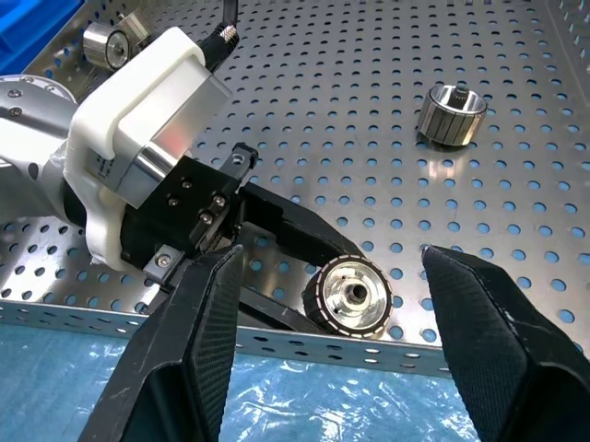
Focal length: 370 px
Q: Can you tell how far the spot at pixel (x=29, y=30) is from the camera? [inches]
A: Around 11.9 inches.
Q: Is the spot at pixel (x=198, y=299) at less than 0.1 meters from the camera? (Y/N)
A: Y.
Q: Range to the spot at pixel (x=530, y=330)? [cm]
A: Approximately 6.4 centimeters.
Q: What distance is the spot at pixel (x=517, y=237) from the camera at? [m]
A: 0.196 meters, roughly.
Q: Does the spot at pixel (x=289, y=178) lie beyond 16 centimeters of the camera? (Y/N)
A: Y.
